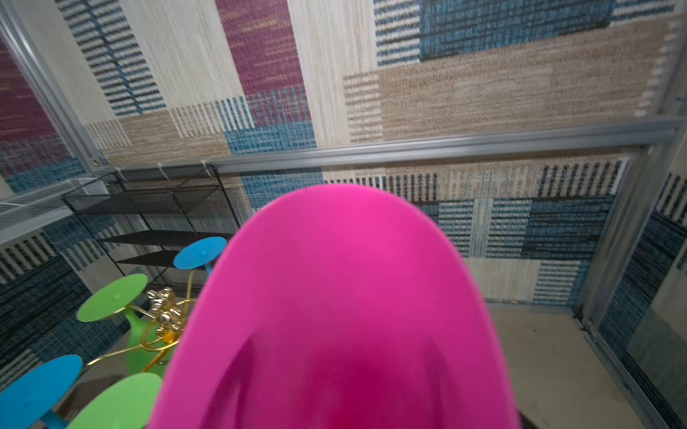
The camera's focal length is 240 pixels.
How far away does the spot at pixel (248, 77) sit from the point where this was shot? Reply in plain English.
The distance between the lens and the spot at pixel (248, 77) is 47.7 cm.
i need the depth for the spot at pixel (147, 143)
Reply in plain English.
The spot at pixel (147, 143) is at a depth of 60.6 cm.
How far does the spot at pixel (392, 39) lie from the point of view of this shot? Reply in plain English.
Relative to the camera, the spot at pixel (392, 39) sits at a depth of 40.0 cm.
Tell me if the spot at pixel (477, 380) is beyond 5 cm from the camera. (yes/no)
Yes
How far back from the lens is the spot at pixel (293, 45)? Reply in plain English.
The spot at pixel (293, 45) is at a depth of 43.3 cm.
